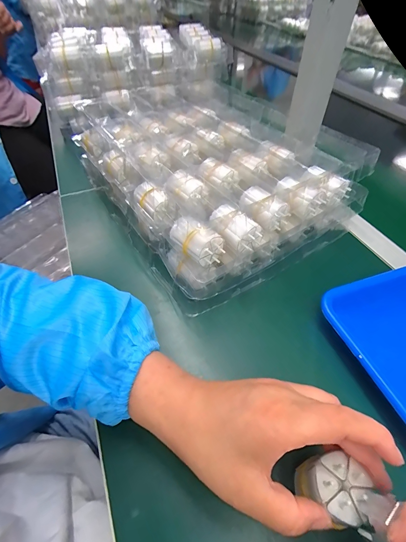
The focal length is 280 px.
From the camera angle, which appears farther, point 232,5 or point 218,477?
point 232,5

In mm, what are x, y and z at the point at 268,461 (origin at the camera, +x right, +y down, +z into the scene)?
(39, 115, 170)

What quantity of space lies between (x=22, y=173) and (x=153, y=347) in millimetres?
1079

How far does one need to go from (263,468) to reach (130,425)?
11.7cm

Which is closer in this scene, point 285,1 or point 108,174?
point 108,174

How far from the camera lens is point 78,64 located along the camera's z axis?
0.556 meters

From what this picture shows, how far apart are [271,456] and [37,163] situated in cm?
118.9

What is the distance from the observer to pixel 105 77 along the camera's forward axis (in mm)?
609

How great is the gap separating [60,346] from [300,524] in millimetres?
208

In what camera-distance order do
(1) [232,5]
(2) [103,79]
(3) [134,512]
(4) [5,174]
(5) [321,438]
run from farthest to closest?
(1) [232,5]
(4) [5,174]
(2) [103,79]
(3) [134,512]
(5) [321,438]

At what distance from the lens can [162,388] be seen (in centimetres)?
21.2

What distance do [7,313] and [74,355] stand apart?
0.247 ft

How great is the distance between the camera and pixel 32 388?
24.2cm

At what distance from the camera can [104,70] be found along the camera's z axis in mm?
611

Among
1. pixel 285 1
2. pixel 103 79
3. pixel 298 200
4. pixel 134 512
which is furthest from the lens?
pixel 285 1

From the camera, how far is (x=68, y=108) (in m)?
0.609

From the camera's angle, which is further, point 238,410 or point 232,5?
point 232,5

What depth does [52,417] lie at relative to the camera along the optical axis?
1.386 ft

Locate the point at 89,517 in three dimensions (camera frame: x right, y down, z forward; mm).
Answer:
(-108, 234, 266)

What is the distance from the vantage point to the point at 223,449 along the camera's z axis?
0.177m

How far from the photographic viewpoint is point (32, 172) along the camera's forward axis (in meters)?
1.037

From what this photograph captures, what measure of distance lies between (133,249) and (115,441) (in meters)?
0.260

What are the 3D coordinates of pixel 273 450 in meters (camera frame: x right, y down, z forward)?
(0.042, 0.107, 0.167)
